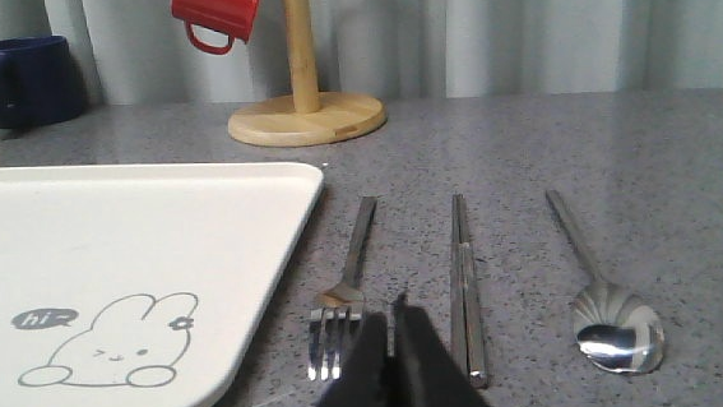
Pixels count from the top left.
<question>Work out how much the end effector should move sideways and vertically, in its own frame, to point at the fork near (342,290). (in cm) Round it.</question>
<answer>2 to the left and 8 down</answer>
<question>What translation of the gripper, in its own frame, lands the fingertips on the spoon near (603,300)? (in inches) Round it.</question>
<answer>4 to the right, 3 down and 6 forward</answer>
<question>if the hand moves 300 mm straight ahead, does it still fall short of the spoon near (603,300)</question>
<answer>no</answer>
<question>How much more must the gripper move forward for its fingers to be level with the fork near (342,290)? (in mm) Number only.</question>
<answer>159</answer>
